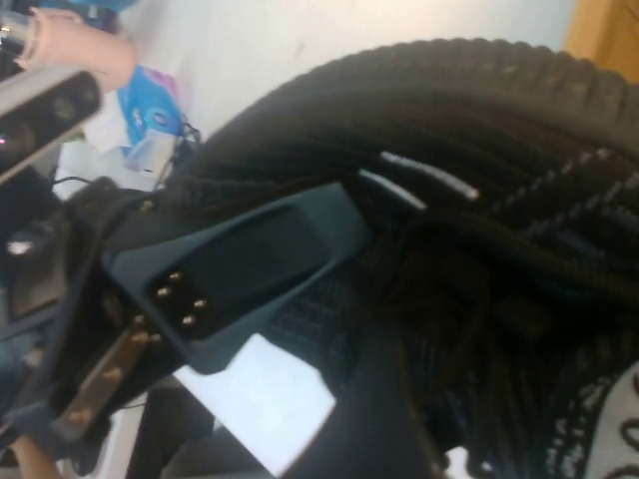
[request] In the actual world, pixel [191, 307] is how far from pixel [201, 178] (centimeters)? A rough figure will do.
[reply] Just about 4 cm.
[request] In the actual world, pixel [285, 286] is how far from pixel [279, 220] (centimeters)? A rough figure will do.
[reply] Just about 2 cm.
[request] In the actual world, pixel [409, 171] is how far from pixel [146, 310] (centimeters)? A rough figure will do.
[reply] Just about 9 cm.
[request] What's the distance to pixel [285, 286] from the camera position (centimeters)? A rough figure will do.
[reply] It's about 17 cm away.
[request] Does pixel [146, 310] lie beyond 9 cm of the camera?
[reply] yes
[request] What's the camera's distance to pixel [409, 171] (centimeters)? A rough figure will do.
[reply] Close to 13 cm.
